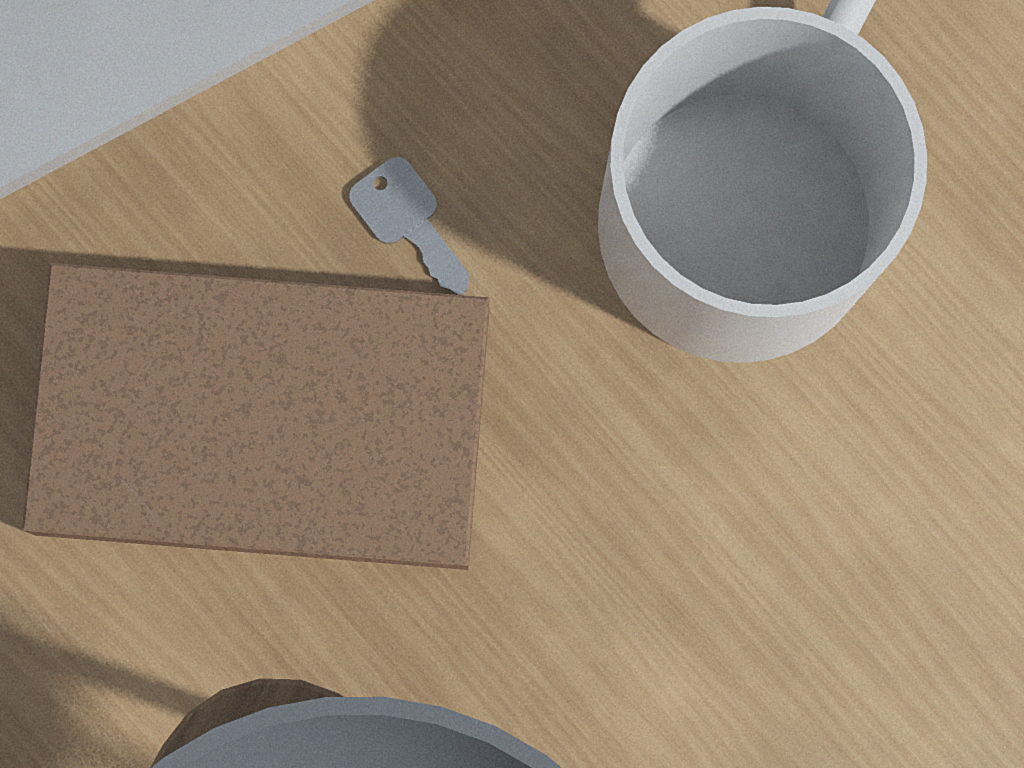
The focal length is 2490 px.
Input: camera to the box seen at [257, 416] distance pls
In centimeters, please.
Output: 65.4cm
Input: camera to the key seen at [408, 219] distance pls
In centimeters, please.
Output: 67.9cm
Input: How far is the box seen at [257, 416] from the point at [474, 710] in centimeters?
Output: 9.8cm
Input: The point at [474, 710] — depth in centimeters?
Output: 66.5cm
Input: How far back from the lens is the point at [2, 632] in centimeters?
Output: 66.7cm
